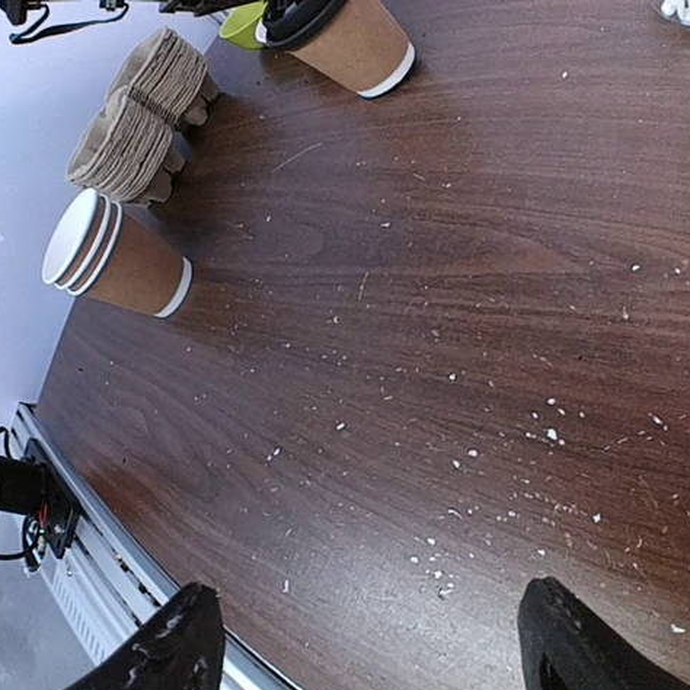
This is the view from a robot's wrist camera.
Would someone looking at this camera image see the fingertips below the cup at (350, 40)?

yes

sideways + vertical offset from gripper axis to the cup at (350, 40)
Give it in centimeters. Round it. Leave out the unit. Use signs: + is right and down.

-1, -16

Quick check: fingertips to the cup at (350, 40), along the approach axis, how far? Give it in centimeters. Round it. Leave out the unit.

30

